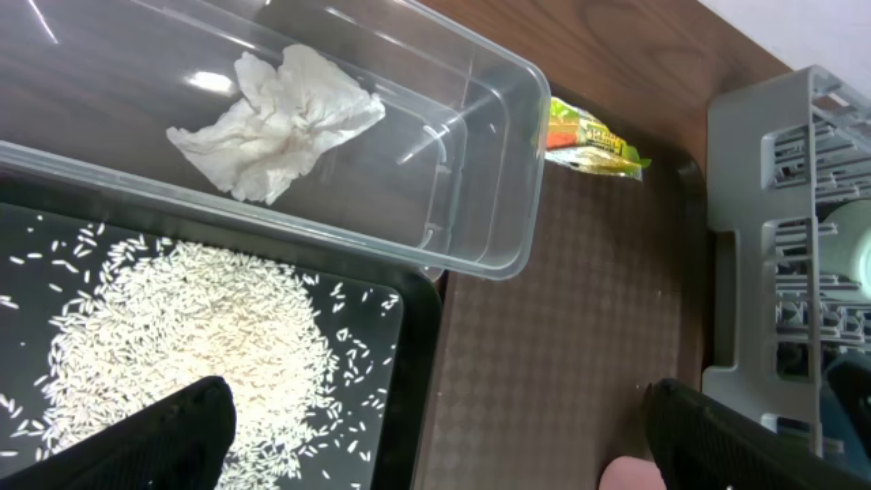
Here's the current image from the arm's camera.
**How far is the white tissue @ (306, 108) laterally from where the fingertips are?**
left: 81 millimetres

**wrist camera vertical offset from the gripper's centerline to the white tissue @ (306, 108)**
up: 29 millimetres

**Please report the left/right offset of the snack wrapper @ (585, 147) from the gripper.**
right: 132 millimetres

